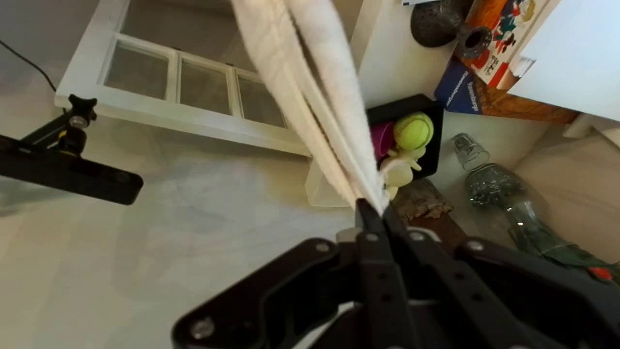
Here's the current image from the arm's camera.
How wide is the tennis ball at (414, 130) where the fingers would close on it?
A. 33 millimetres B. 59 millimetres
B
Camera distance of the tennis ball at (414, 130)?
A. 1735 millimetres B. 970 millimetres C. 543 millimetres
C
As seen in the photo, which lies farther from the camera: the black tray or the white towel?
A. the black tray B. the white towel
A
